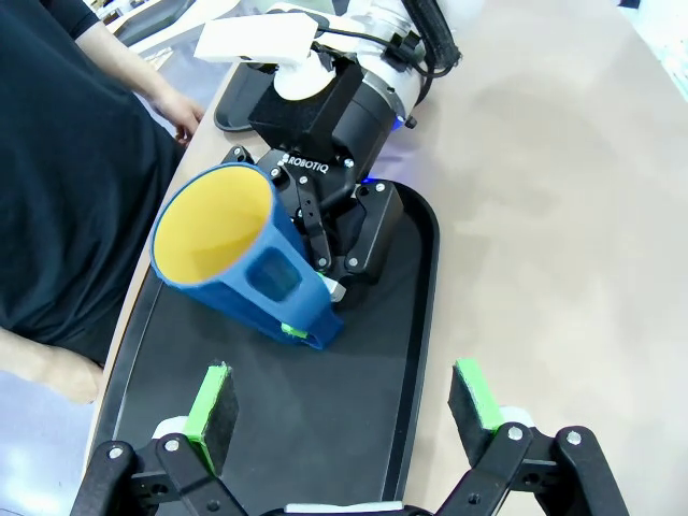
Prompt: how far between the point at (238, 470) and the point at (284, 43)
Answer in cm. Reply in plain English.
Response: About 26.8 cm, straight-line.

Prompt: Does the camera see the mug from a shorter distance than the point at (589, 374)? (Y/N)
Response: Y

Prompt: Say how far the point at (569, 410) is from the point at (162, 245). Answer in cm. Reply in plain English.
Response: About 26.9 cm.

